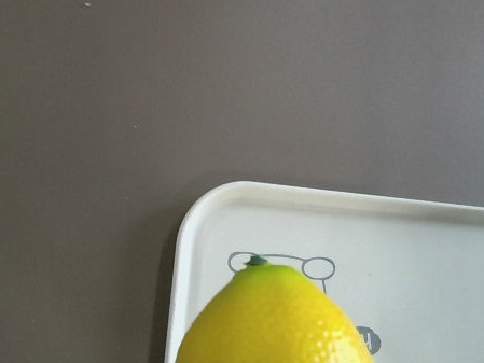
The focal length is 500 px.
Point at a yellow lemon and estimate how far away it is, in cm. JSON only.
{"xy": [272, 348], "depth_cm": 11.5}
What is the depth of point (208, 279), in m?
0.254
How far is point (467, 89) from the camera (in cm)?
32.3
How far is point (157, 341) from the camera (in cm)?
24.4
